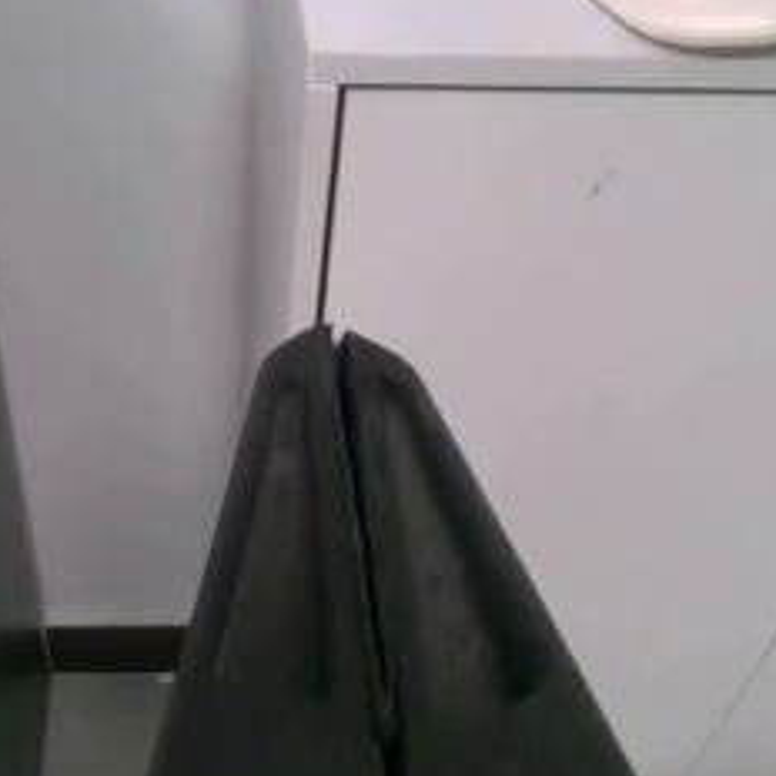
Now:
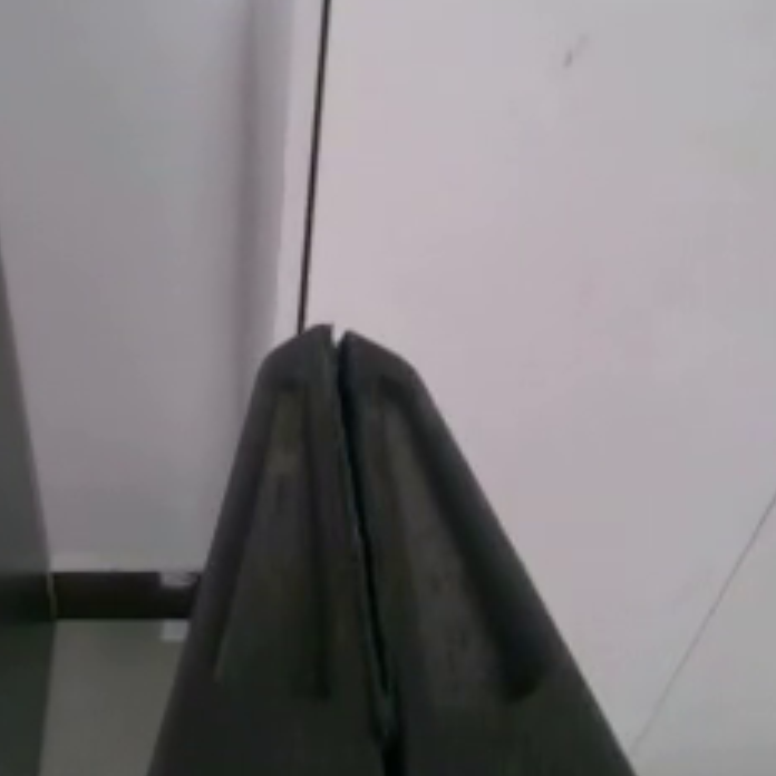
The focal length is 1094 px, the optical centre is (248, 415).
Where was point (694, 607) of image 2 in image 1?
[711, 704]
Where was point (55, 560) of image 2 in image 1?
[50, 614]
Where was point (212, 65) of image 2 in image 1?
[212, 133]
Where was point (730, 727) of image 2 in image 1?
out of view
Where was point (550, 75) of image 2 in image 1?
[574, 206]
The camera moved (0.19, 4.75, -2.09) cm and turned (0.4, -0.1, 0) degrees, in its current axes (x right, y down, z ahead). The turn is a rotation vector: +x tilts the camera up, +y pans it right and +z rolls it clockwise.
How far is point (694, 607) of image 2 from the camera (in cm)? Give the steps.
In image 1: (711, 704)
Lens distortion: small
Corrected for the turn = (711, 704) rotated by (-0.4, 0.1, 0) degrees = (714, 712)
Parallax in y = 712 - 607 = 105 px
Pixels from centre = 712 - 415 = 297 px
Depth = (focal length * move down - pixels from centre * move ahead) / parallax = (1094 * 4.75 - 297 * (-2.09)) / 105 = (5196.5 - (-620.73)) / 105 = 5817.23 / 105 = 55.4 cm
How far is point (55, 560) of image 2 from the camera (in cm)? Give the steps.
In image 1: (50, 614)
Lens distortion: small
Corrected for the turn = (50, 614) rotated by (-0.4, 0.1, 0) degrees = (52, 622)
Parallax in y = 622 - 560 = 62 px
Pixels from centre = 622 - 415 = 207 px
Depth = (focal length * move down - pixels from centre * move ahead) / parallax = (1094 * 4.75 - 207 * (-2.09)) / 62 = (5196.5 - (-432.63)) / 62 = 5629.13 / 62 = 90.8 cm
